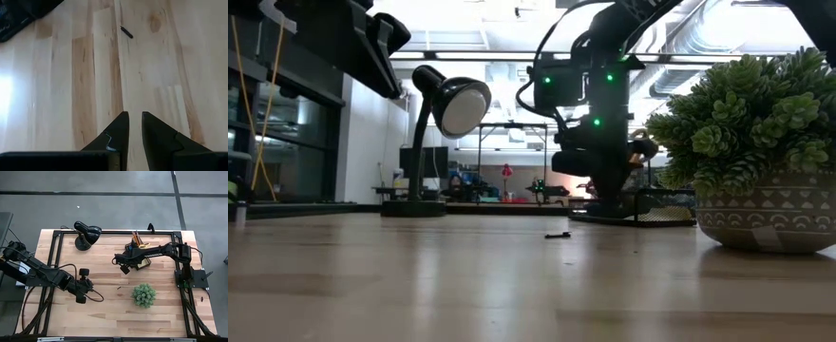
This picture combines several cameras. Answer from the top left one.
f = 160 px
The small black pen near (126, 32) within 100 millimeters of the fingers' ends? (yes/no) No.
